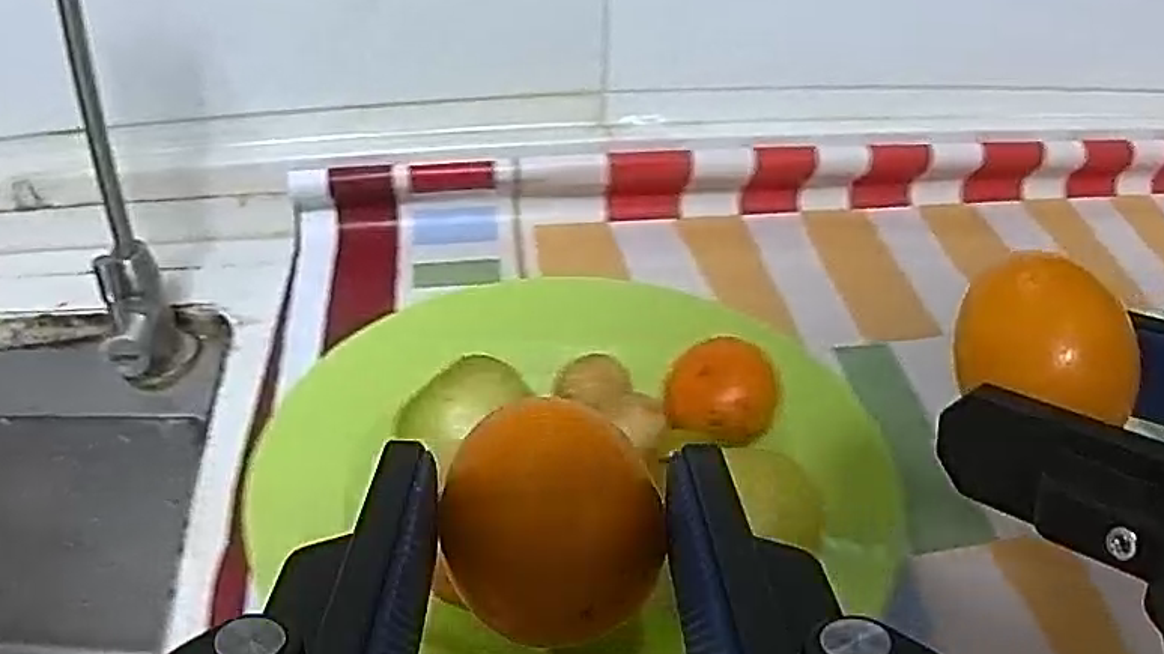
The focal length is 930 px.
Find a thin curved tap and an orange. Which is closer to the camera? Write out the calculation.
Thin curved tap: at (148, 342), depth ≈ 37.0 cm
Orange: at (548, 517), depth ≈ 11.5 cm
Compare the depths: 11.5 < 37.0
Answer: orange
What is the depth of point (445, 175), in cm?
44.3
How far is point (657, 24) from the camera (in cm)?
44.3
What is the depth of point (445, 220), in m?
0.464
